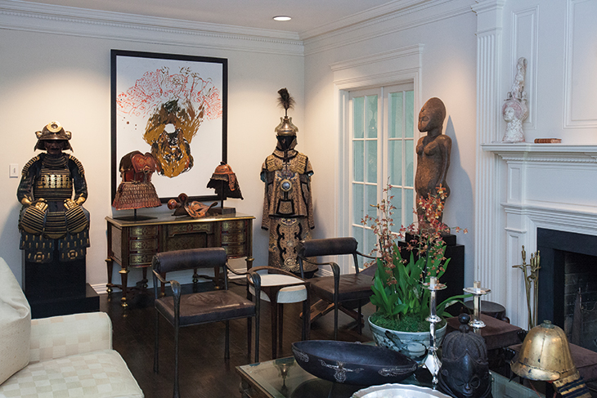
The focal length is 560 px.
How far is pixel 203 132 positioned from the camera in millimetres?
5859

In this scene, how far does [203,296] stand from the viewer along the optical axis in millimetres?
3490

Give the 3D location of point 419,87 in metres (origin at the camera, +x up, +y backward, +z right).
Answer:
(0.94, -4.70, 1.02)

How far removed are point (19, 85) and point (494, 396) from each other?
4716 mm

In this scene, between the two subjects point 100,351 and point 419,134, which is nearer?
point 100,351

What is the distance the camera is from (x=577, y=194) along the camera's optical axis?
337cm

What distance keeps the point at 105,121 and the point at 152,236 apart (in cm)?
125

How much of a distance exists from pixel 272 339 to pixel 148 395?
2.74 feet

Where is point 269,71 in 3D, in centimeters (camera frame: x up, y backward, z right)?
(142, -620, -32)

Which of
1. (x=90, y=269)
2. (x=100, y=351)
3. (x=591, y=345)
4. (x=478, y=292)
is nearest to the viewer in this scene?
(x=478, y=292)

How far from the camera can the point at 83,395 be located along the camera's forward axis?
6.95 ft

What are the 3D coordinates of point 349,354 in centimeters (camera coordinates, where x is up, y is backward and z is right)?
(-65, -234, 21)

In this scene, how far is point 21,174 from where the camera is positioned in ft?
16.4

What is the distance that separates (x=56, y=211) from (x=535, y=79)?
3.87 meters

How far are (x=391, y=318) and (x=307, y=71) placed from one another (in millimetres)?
4280

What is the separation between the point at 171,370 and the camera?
3.58 metres

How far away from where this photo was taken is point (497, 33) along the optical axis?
3854 mm

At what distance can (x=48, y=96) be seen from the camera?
5.16 m

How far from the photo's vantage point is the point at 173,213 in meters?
5.57

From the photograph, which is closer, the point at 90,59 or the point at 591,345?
the point at 591,345

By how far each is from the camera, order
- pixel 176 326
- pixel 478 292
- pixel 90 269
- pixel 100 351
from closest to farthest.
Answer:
1. pixel 478 292
2. pixel 100 351
3. pixel 176 326
4. pixel 90 269

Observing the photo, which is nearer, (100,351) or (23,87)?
(100,351)

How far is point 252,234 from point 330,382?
11.8 ft
